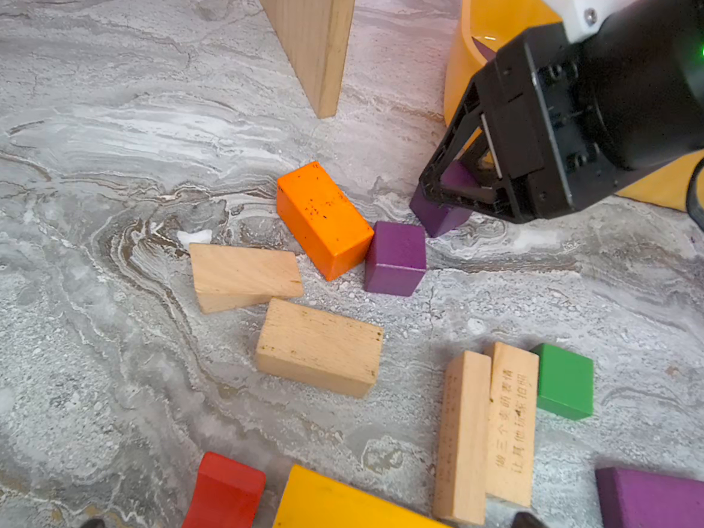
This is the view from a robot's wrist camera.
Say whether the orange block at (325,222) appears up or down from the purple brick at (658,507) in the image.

up

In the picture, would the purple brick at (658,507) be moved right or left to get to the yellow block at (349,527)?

left

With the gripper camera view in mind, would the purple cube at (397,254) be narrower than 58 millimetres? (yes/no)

yes

